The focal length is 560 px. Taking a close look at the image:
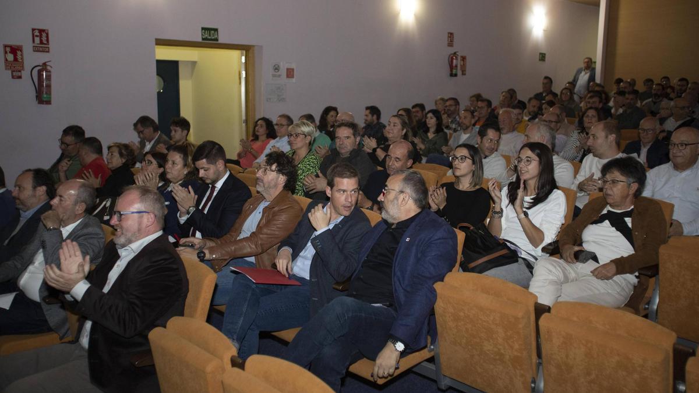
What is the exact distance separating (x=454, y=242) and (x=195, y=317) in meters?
1.26

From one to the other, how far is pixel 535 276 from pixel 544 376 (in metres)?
0.97

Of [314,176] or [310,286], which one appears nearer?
[310,286]

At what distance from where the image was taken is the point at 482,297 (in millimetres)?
2365

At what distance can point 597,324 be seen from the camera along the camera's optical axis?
2131 millimetres

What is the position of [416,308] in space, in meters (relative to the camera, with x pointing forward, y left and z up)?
(2.49, -0.30, -0.50)

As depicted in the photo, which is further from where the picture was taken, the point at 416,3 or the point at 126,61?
the point at 416,3

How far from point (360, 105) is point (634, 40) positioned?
20.2 ft

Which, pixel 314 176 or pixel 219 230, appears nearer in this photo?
pixel 219 230

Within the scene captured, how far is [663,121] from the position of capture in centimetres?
877

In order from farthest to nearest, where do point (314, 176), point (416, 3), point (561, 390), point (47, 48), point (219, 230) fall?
point (416, 3)
point (47, 48)
point (314, 176)
point (219, 230)
point (561, 390)

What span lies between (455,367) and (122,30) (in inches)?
274

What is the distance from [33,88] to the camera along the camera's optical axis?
7.18 metres

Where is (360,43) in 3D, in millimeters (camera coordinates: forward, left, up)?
(10234, -198, 2818)

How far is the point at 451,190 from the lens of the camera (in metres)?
4.09

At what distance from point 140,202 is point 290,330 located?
1056 millimetres

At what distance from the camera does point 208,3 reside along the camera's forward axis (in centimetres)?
827

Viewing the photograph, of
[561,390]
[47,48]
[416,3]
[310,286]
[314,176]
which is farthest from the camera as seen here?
[416,3]

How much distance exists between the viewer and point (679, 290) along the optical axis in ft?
9.30

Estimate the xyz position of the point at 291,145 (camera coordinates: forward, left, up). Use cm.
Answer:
(541, 56, 50)

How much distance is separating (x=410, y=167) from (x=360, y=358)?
8.07 feet

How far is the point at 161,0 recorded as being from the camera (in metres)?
7.88

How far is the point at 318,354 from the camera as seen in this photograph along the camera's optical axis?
255 centimetres
